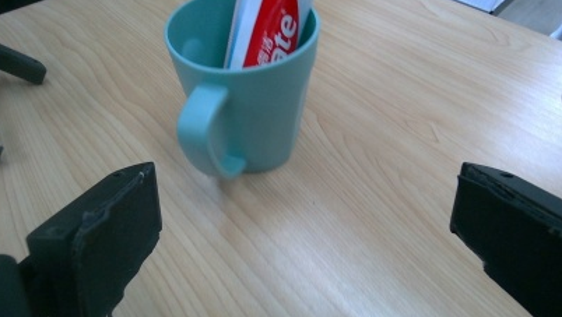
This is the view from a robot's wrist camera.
Looking through the camera, the red-and-white toothpaste tube at (269, 25) is about one hundred sixty-five millimetres away.
Of point (547, 122) and the teal plastic mug at (252, 92), the lower depth value goes to the teal plastic mug at (252, 92).
Between point (193, 30) and point (144, 101), the nearer to the camera turns out to be point (193, 30).
Measured in 3D, the distance from the teal plastic mug at (252, 92) to the red-and-white toothpaste tube at (269, 25) is forty-three millimetres.
